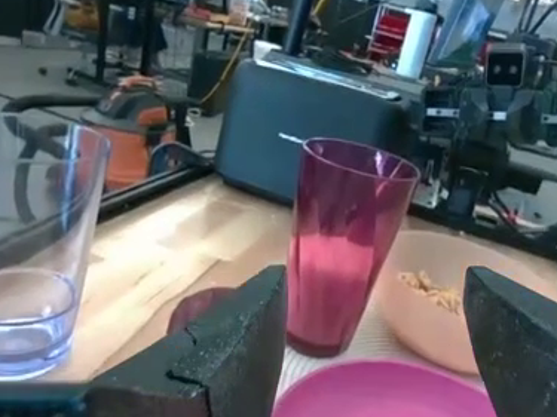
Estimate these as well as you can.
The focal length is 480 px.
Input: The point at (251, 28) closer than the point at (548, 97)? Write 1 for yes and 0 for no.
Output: 0
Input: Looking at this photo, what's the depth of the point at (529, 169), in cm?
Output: 103 cm
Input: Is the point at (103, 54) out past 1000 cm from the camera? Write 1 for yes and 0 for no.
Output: 0
